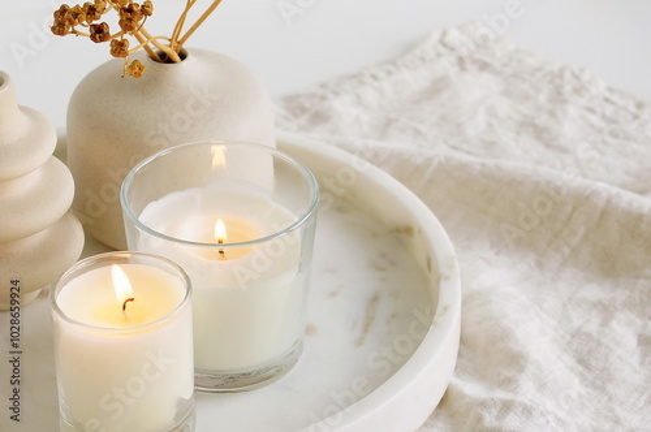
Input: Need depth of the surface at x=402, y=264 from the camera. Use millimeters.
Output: roughly 717 millimeters
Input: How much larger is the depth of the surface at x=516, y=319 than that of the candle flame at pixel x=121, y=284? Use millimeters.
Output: roughly 119 millimeters
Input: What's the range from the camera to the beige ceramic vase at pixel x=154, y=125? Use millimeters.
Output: roughly 672 millimeters
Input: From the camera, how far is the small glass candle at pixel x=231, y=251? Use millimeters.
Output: roughly 599 millimeters
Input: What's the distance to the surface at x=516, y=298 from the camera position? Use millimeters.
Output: roughly 728 millimeters
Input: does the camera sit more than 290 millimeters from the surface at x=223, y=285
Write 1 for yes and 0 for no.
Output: 1
